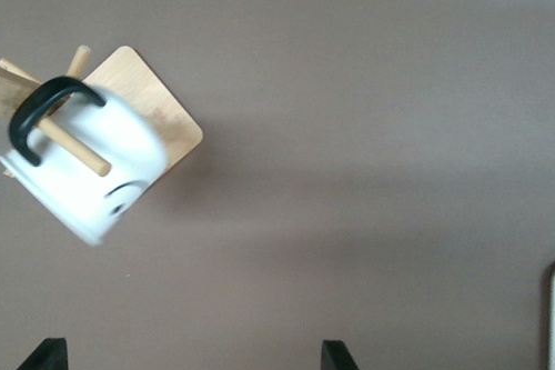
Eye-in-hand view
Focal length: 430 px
Judging by the image, how wide do you think the cup at (89, 201) is?
a. 148 mm
b. 45 mm
c. 99 mm
d. 67 mm
Answer: c
what is distance between the black handle at (42, 100) and the cup at (89, 201)
a. 309 mm
b. 35 mm
c. 149 mm
d. 72 mm
Answer: d
What's the camera depth reading for the cup at (89, 201)?
a. 293 mm
b. 457 mm
Answer: a
What depth does the camera see the black handle at (42, 100) at?
a. 499 mm
b. 954 mm
c. 136 mm
d. 261 mm
Answer: d
